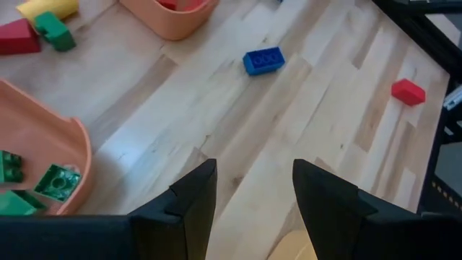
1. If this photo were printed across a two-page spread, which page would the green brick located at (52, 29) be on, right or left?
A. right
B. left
B
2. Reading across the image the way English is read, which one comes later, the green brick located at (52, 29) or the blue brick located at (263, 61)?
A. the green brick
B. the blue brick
B
